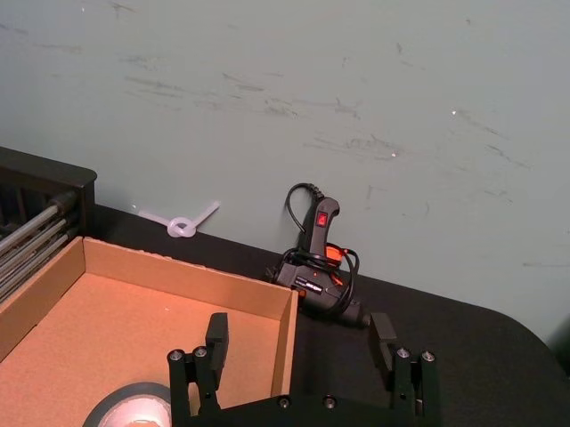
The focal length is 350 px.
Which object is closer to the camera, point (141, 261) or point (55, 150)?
point (141, 261)

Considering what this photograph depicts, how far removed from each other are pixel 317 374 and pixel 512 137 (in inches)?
10.72

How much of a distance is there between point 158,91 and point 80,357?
0.244m

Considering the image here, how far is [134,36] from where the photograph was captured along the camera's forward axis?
319 millimetres

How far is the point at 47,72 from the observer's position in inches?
13.82

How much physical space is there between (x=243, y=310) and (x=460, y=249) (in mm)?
242

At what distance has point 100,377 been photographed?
24.7 centimetres

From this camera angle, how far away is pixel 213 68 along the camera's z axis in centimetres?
32.2

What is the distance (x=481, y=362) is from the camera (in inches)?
13.43

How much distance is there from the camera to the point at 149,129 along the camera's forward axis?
36.3 centimetres

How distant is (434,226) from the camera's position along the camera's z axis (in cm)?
37.0

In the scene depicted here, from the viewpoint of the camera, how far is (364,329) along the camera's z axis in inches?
13.51

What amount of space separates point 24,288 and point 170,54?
0.230 meters

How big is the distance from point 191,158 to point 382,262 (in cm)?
24.1

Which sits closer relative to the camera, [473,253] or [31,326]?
[31,326]

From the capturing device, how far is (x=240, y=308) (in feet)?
1.068

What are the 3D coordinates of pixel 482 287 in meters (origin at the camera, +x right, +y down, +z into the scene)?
(0.226, 0.080, 0.403)

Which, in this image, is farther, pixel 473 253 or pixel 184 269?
pixel 473 253

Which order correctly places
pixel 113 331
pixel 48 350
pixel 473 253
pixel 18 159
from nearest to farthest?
pixel 48 350, pixel 113 331, pixel 18 159, pixel 473 253

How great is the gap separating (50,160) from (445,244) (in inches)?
15.70

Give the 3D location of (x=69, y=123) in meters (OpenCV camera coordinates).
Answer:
(-0.234, -0.103, 0.375)

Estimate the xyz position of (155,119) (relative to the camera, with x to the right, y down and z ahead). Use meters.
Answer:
(-0.134, -0.101, 0.356)

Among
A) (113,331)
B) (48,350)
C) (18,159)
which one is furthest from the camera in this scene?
(18,159)
